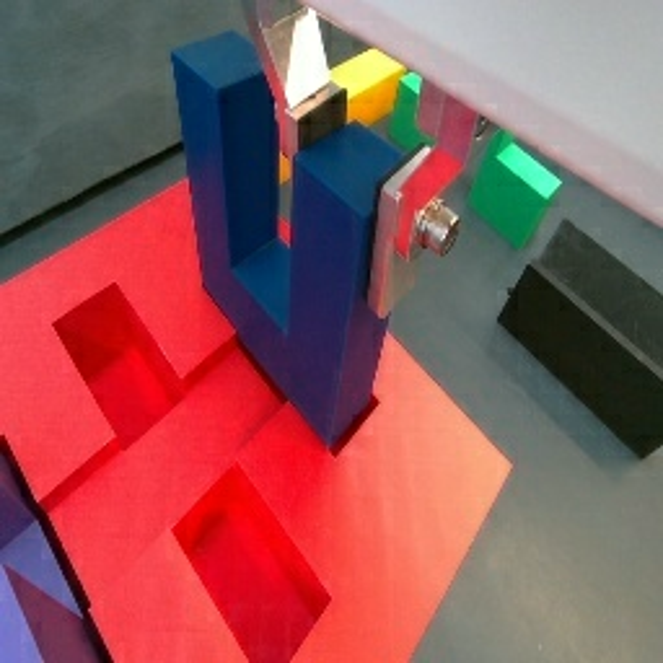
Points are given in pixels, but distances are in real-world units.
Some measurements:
The Euclidean distance from the spot at (x=156, y=337) to the spot at (x=545, y=529) measures 23.9 cm.
The distance from the camera to the spot at (x=123, y=112) is 32.4 cm.
The camera is separated from the spot at (x=449, y=495) by 18.8 cm.
A straight line from the spot at (x=123, y=112) to the spot at (x=309, y=99) would be 26.2 cm long.
From the lens, the spot at (x=545, y=529) is about 24.3 cm away.
From the viewpoint, the spot at (x=599, y=304) is farther than the spot at (x=309, y=99) by approximately 18.9 cm.
Seen from the camera, the spot at (x=156, y=337) lies at a depth of 20.5 cm.
